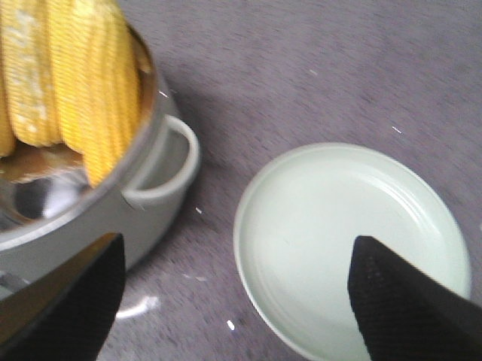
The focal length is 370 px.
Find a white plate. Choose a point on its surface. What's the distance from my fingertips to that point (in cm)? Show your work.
Where the fingertips would meet: pixel (240, 261), depth ≈ 12.0 cm
White plate: pixel (320, 195), depth ≈ 36.6 cm
Ahead = object depth − fingertip depth = 36.6 − 12.0 = 24.6 cm
Right of the fingertips ≈ 7.8 cm
Down from the fingertips ≈ -0.3 cm
Total distance = √(ahead² + right² + down²) = √(24.6² + 7.8² + (-0.3)²) = 25.8 cm
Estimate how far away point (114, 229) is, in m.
0.273
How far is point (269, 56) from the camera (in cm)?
47.8
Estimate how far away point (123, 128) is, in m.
0.286
